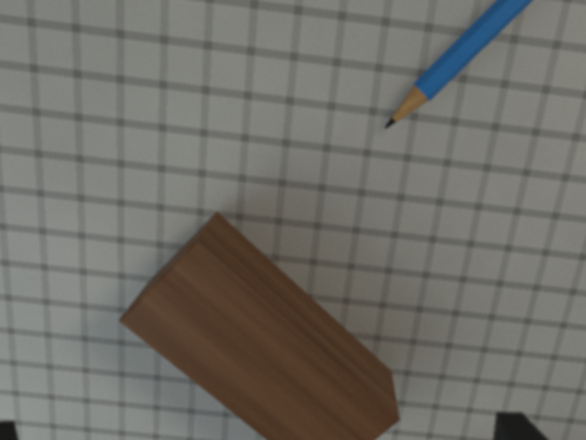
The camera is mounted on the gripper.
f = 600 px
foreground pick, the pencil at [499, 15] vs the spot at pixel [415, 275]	pencil at [499, 15]
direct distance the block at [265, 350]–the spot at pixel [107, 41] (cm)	12
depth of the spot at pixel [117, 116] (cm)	22
